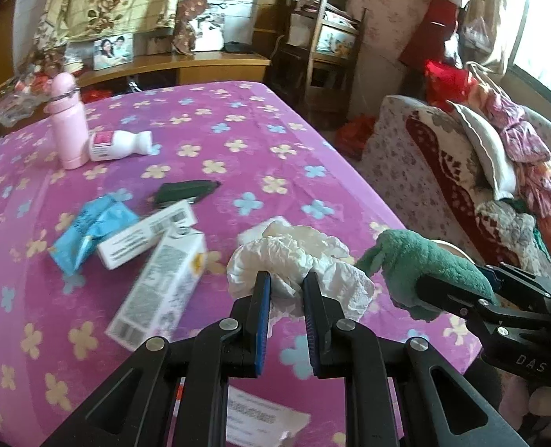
**The paper slip @ <258, 424> and the dark pouch @ <183, 192>: distance? Answer in centimeters.**
25.8

**The fallen white bottle @ <120, 145> and the crumpled tissue wad @ <289, 260>: distance? Answer in centimeters.**
35.4

**The blue packet @ <89, 229> and the pink flowered desk @ <230, 139>: distance? Answer in centimeters.**
29.3

**The spot at <389, 167> and the spot at <329, 63>: distance? Answer in centimeters.**
83.7

**The spot at <251, 373> and the spot at <103, 285>: distance? Answer in centimeters.**
22.3

**The spot at <118, 309> and the spot at <307, 249>: distance? Answer in centimeters.**
19.9

